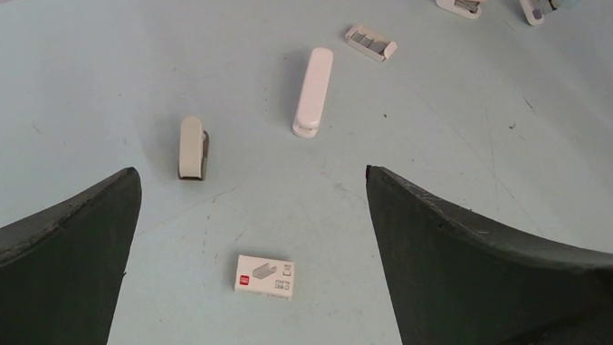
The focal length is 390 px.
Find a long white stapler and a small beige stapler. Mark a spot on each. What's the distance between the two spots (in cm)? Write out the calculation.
Long white stapler: pixel (312, 90), depth ≈ 44.3 cm
Small beige stapler: pixel (192, 148), depth ≈ 40.0 cm
Gap in the image plane ≈ 14.5 cm
Depth gap = 44.3 - 40.0 = 4.3 cm
Straight-line distance = √(gap in the image plane² + depth gap²) = √(14.5² + 4.3²) = 15.1 cm
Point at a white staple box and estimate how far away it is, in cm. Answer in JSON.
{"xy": [265, 275], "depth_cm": 36.5}
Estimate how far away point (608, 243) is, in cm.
40.7
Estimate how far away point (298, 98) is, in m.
0.488
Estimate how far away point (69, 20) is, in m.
0.540
